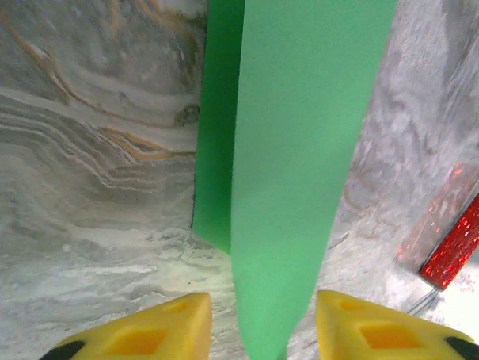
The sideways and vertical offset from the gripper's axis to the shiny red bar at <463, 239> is 29 cm right and 18 cm down.
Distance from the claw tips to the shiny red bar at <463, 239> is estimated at 45 cm.
